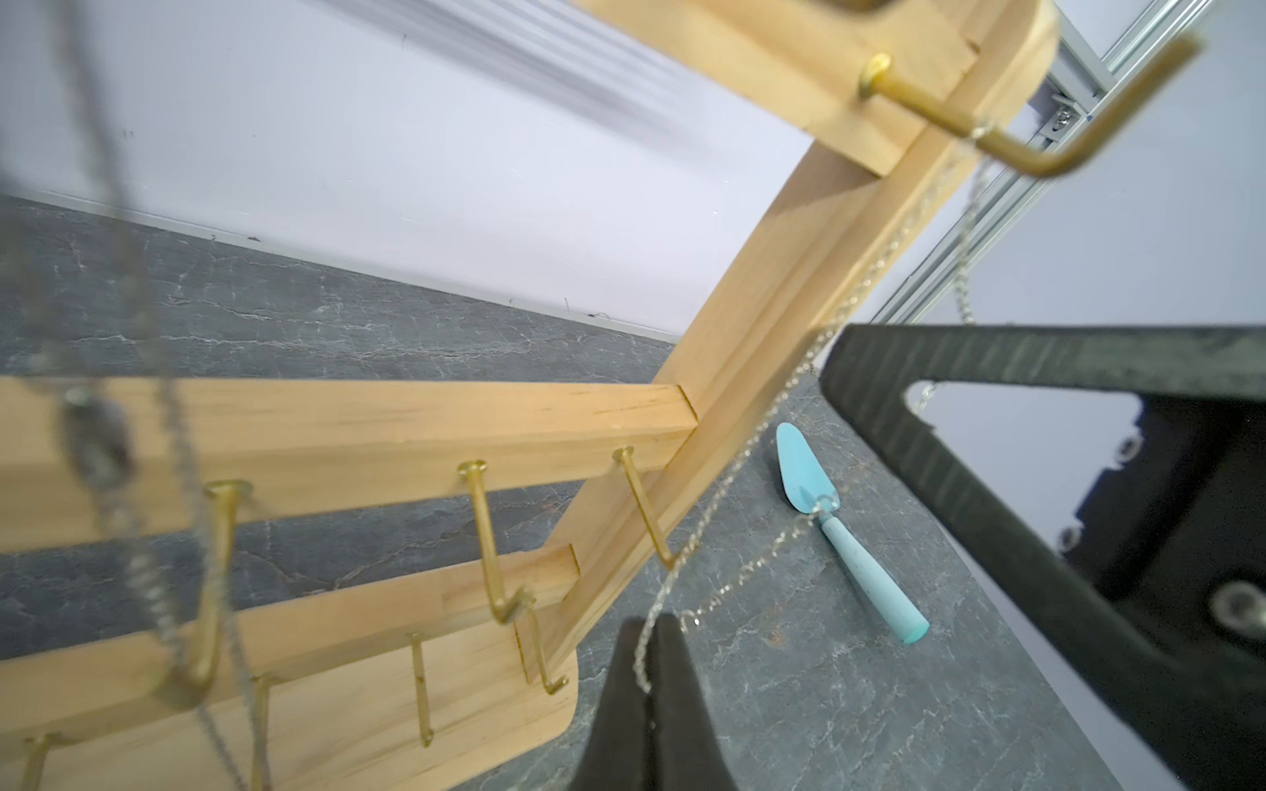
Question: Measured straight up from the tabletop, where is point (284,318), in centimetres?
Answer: 0.0

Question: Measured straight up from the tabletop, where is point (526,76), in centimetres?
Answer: 16.8

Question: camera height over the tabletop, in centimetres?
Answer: 26.0

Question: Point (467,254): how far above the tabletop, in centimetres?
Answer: 1.5

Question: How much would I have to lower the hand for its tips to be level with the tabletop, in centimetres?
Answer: 16.9

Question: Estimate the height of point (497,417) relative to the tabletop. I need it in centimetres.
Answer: 18.1

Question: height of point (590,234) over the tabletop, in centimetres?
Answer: 6.8

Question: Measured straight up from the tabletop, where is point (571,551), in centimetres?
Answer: 9.5

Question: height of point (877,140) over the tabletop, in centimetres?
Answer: 25.8

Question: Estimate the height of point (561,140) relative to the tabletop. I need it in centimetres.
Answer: 13.6

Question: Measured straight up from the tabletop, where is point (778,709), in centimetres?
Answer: 0.0

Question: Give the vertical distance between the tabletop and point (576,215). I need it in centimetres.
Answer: 8.2

